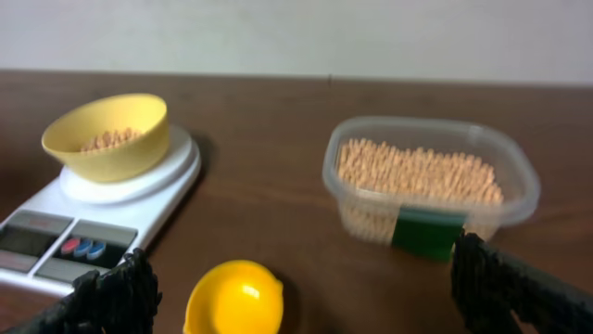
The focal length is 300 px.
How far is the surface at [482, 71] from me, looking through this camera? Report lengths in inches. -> The depth is 20.4 inches.
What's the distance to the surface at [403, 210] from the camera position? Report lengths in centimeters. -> 21.4 centimeters or so.
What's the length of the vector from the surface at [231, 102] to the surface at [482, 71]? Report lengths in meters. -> That's roughly 0.438 meters.
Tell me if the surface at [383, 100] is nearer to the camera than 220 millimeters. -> no
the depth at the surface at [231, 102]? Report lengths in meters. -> It's roughly 0.515 meters from the lens.
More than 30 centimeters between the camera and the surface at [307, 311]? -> no
